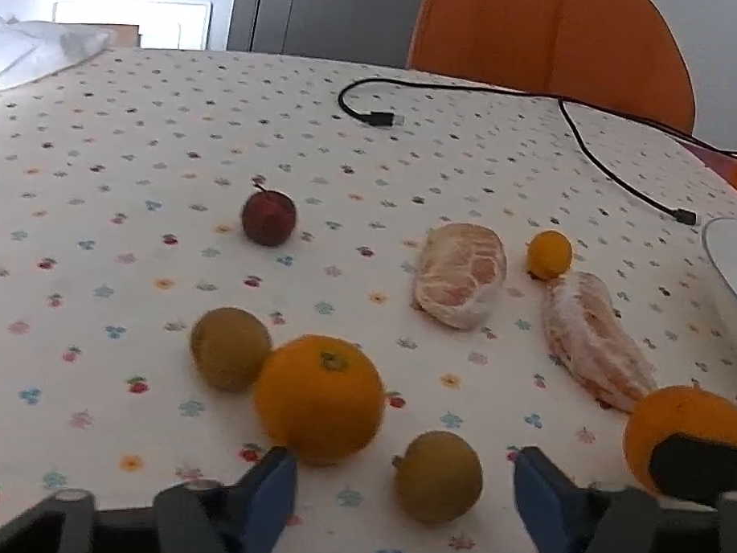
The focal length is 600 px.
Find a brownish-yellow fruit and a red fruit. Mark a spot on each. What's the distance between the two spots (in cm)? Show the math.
Brownish-yellow fruit: at (230, 344), depth ≈ 18.2 cm
Red fruit: at (265, 214), depth ≈ 25.3 cm
Gap in the image plane ≈ 5.4 cm
Depth gap = 25.3 - 18.2 = 7.1 cm
Total distance = √(gap in the image plane² + depth gap²) = √(5.4² + 7.1²) = 8.9 cm
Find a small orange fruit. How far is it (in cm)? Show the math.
Position in the image: (319, 391)
Edge pixels: (289, 342), (350, 454)
Size in the image = √((350 - 289)² + (454 - 342)²) = 128 px
Real size ≈ 3.7 cm
Depth = focal length · real size / size in the image = 600 · 3.7 / 128 = 17.3 cm
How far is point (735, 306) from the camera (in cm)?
25.9
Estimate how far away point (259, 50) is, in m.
1.573
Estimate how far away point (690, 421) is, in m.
0.168
